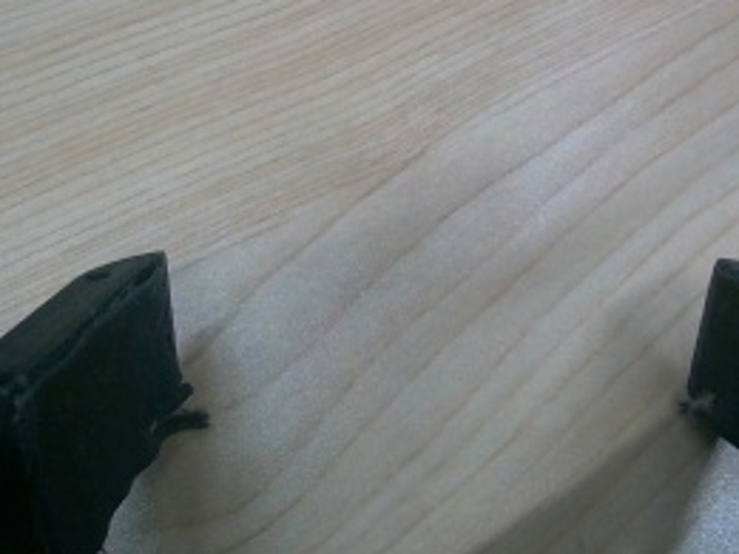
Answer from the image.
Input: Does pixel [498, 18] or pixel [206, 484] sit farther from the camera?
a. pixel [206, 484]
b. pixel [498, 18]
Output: b
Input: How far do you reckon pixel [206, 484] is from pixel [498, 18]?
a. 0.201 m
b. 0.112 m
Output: b
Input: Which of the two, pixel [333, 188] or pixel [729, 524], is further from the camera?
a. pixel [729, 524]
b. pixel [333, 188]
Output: b
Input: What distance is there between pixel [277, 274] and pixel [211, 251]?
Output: 0.013 m.
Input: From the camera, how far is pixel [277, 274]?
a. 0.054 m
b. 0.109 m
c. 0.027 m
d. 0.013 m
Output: b
